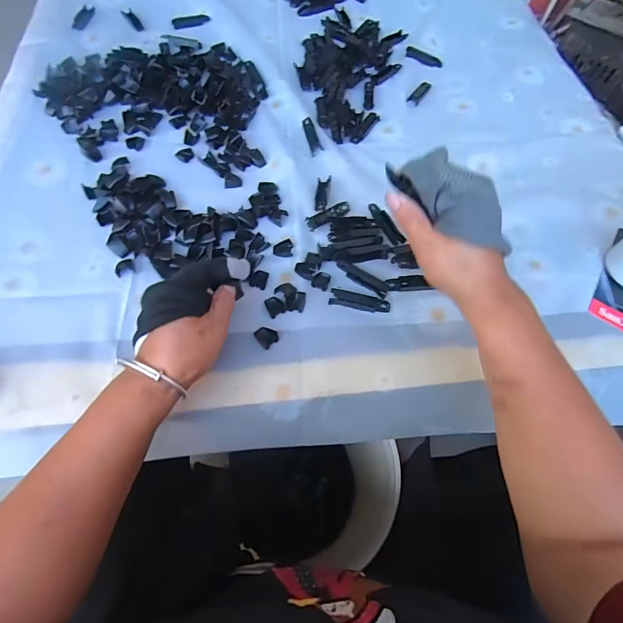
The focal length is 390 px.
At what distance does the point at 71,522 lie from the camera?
0.839ft

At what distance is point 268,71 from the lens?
0.60m

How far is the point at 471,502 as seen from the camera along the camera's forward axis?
38.2cm

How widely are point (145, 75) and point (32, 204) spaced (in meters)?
0.24

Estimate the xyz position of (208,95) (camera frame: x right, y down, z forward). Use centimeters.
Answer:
(-14.2, -30.0, 54.0)

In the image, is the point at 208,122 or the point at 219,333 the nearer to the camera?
the point at 219,333

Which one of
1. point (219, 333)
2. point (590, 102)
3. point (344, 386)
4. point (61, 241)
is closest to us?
point (219, 333)

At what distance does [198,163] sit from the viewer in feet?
1.67

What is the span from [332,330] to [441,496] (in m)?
0.21

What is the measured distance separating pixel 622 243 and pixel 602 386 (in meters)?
0.17

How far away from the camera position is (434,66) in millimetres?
630

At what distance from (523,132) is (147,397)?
610 mm

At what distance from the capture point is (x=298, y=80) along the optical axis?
23.37 inches

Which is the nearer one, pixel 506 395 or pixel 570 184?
pixel 506 395

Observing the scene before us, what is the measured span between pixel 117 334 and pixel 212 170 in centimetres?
24.3

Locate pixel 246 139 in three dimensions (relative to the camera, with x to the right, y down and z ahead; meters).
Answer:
(-0.087, -0.232, 0.525)

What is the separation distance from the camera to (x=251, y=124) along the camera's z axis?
21.44 inches

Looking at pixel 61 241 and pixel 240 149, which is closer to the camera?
pixel 61 241

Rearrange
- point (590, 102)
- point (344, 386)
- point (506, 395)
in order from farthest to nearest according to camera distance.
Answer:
point (590, 102)
point (344, 386)
point (506, 395)

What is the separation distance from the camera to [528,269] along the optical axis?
0.44 m

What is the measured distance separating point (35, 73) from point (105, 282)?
1.285 feet

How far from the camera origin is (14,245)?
1.426ft

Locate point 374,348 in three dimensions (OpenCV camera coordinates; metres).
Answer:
(0.064, 0.038, 0.397)
